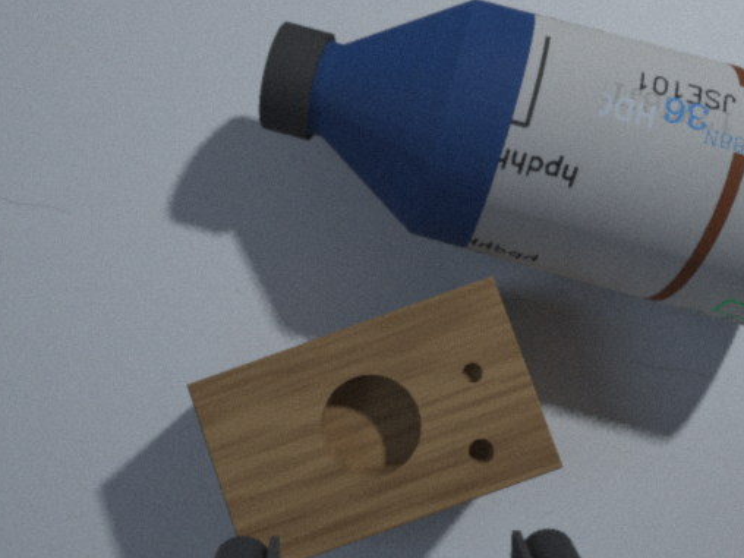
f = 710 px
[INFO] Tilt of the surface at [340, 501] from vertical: 90°
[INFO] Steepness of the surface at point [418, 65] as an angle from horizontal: 33°
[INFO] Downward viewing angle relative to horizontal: 86°
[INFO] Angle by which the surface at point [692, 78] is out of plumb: 59°
